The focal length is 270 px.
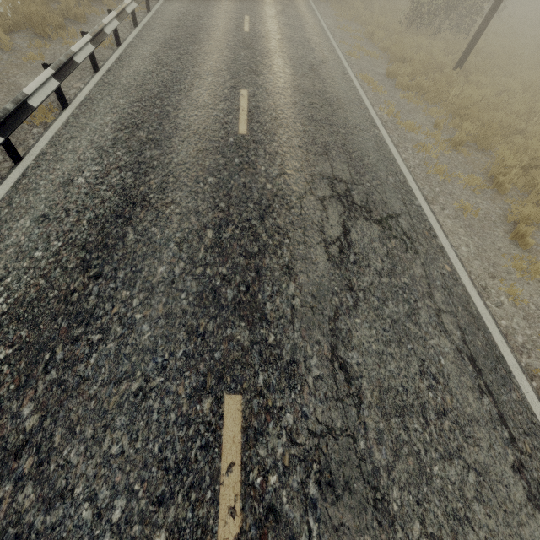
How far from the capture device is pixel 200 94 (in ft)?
21.8

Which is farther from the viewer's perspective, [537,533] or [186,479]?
[537,533]

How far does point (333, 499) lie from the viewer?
2.39m

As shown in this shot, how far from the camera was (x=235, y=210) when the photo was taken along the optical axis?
4367 millimetres

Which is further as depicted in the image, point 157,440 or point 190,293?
point 190,293

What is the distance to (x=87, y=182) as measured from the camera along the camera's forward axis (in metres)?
4.39

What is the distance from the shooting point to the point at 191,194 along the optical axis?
4465mm

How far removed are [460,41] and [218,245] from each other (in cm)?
1821

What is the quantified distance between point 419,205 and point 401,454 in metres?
4.39

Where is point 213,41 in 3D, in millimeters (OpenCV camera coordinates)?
(-1893, -7588, 8977)

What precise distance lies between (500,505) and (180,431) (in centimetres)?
313

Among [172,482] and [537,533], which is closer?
[172,482]

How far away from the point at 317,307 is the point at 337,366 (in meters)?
0.76

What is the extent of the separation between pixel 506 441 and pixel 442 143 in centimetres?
729

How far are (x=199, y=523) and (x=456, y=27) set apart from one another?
73.6 ft

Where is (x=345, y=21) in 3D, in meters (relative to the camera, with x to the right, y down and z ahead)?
(4.04, -13.28, 14.43)

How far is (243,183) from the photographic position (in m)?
4.80

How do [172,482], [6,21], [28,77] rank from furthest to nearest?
[6,21]
[28,77]
[172,482]

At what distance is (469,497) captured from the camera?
257cm

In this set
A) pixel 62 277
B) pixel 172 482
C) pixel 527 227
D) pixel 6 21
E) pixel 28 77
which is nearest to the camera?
pixel 172 482

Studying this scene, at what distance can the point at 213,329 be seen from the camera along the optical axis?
3150mm

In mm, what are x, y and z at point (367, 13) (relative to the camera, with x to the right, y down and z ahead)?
(5439, -14293, 15070)

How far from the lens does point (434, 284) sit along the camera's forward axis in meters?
4.12
